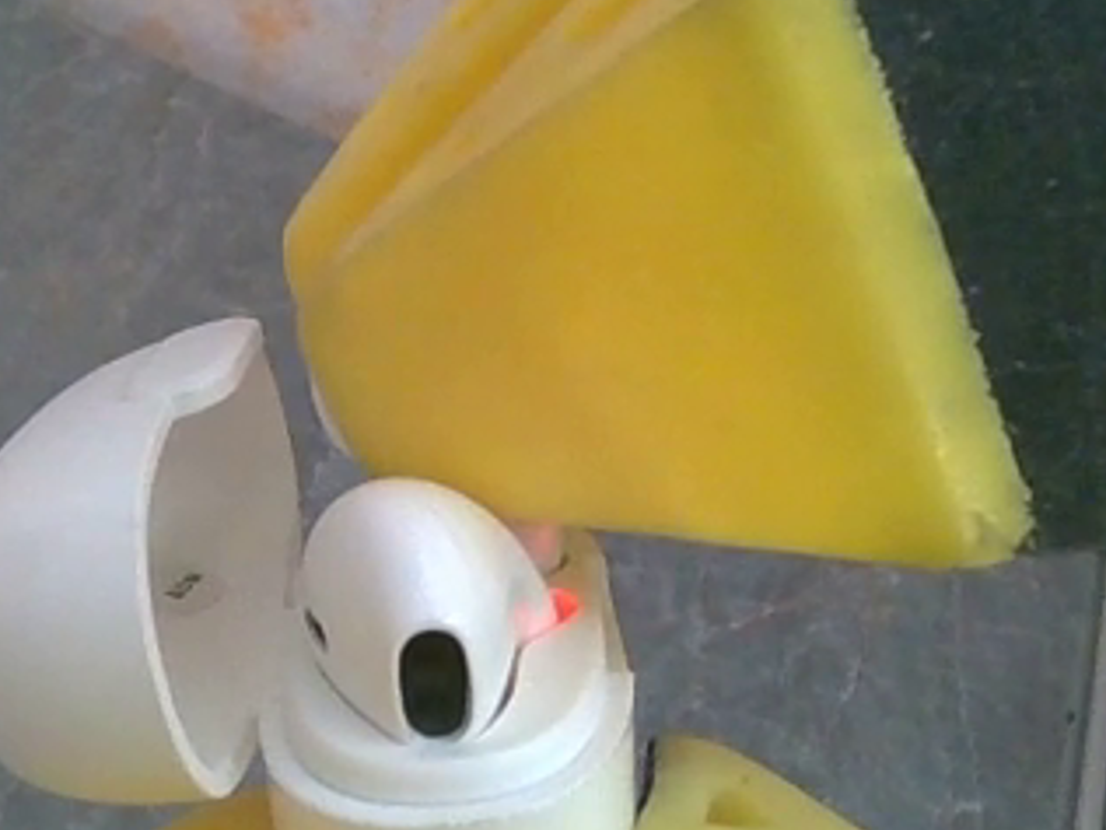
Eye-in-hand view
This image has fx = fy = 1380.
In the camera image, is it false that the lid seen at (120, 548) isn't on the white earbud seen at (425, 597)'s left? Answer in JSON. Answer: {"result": "yes"}
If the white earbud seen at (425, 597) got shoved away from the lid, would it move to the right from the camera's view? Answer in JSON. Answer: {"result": "yes"}
